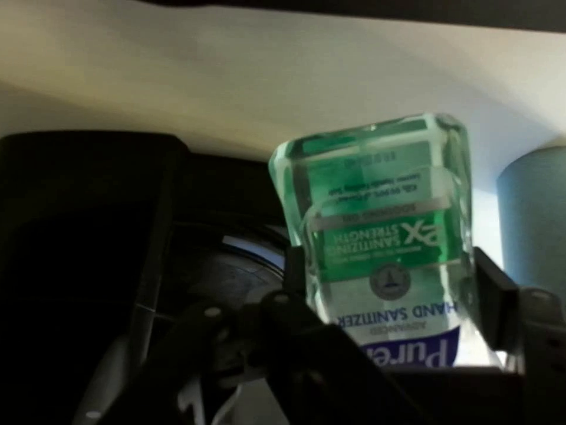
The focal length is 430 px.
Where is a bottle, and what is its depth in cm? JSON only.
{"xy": [372, 180], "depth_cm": 14.6}
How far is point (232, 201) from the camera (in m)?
0.250
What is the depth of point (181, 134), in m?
0.250
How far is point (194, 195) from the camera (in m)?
0.248
